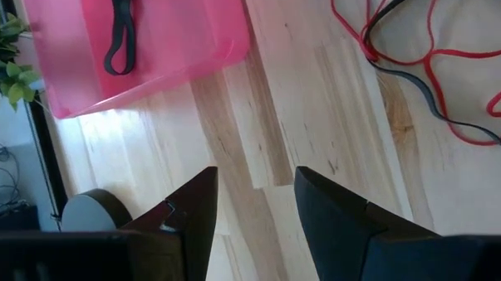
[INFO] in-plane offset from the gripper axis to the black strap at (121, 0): left: 148mm / up: 97mm
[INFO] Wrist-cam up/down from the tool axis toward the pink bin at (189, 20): up
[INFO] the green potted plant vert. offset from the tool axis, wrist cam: up: 7mm
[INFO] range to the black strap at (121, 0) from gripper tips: 310mm
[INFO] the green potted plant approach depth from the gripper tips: 233mm
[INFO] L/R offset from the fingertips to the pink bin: left: 61mm
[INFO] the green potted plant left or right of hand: left
